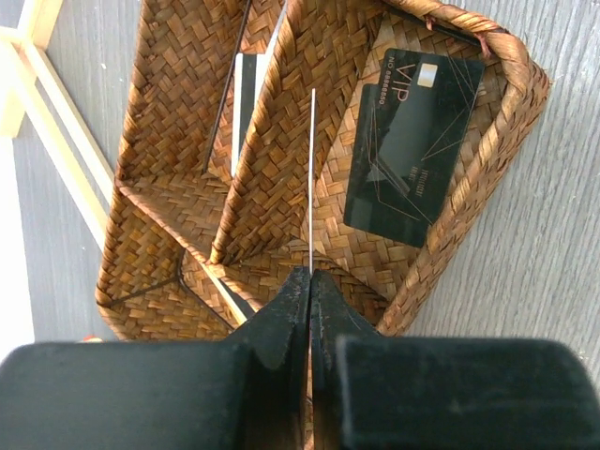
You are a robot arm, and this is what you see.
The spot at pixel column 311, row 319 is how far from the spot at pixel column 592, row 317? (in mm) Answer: 163mm.
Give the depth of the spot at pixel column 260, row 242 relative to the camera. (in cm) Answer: 24.4cm.
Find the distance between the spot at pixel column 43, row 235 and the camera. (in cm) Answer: 51.3cm.
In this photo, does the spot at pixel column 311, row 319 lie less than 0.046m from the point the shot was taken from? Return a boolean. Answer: False
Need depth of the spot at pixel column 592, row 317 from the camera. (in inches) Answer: 7.3in.
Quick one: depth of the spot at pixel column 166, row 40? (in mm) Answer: 231mm.
